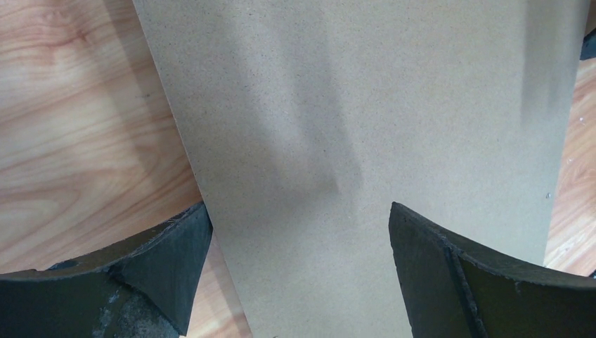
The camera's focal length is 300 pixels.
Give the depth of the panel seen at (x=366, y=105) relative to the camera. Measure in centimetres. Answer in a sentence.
The camera sees the panel seen at (x=366, y=105) at a depth of 17.1 centimetres.

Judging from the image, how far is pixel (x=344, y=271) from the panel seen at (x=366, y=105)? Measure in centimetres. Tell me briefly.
Straight-line distance, pixel (x=344, y=271) to the panel seen at (x=366, y=105): 10.8 centimetres.

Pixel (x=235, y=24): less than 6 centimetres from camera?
no

